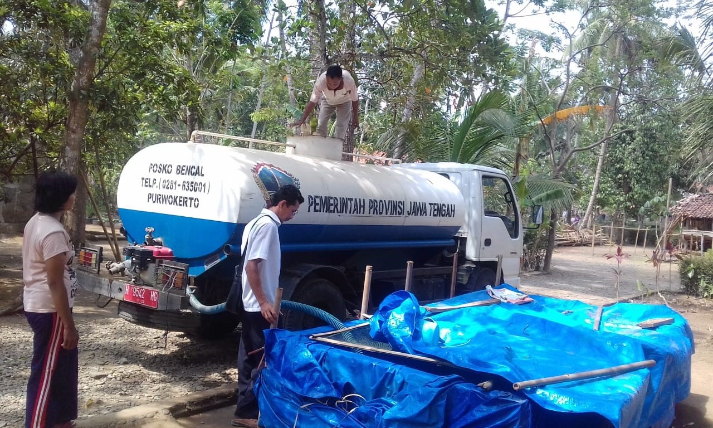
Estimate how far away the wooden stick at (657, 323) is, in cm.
506.2
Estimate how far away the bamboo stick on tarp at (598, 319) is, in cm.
504.5
